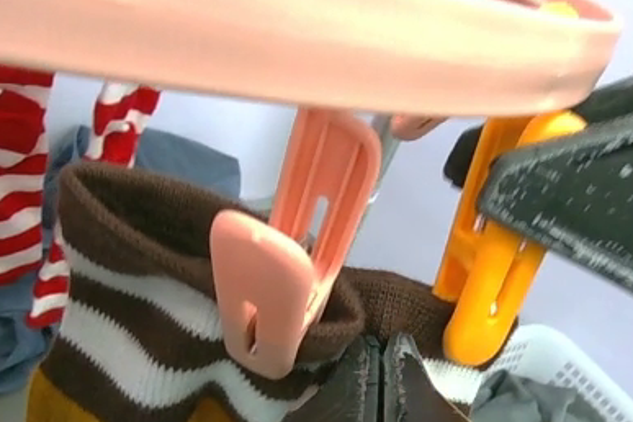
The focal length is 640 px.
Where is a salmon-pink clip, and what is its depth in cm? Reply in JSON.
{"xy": [273, 287], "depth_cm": 12.2}
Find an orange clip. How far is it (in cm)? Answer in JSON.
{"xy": [488, 270], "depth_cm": 13.5}
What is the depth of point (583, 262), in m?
0.130
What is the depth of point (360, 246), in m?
0.857
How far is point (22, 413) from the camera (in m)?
0.464
